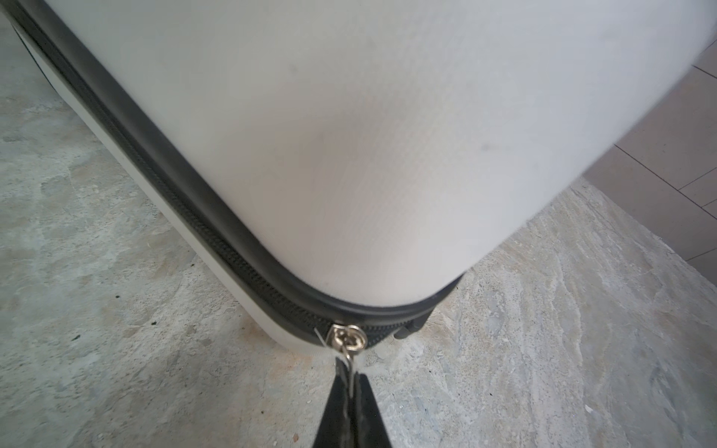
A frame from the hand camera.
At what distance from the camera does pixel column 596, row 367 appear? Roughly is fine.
9 inches
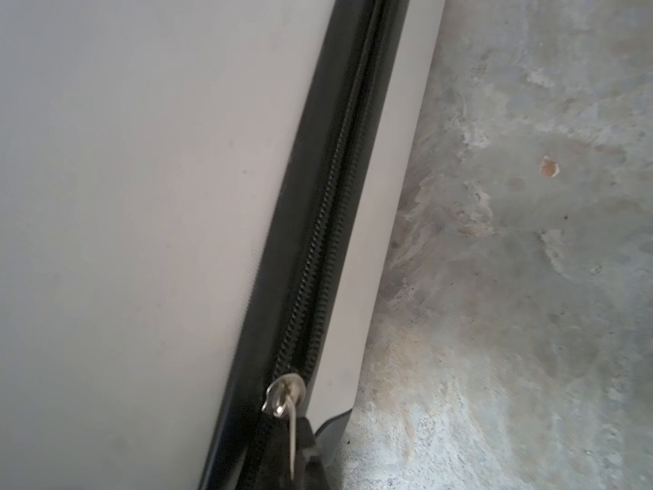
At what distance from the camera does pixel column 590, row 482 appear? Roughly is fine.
6 inches
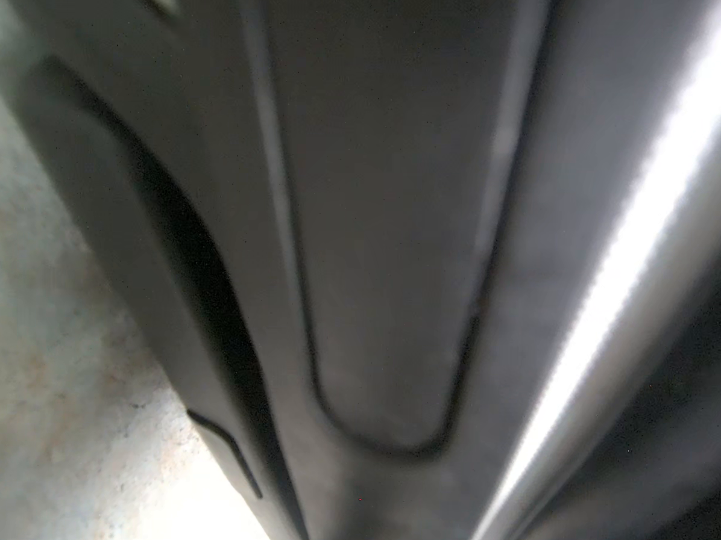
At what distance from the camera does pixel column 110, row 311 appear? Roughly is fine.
3 inches
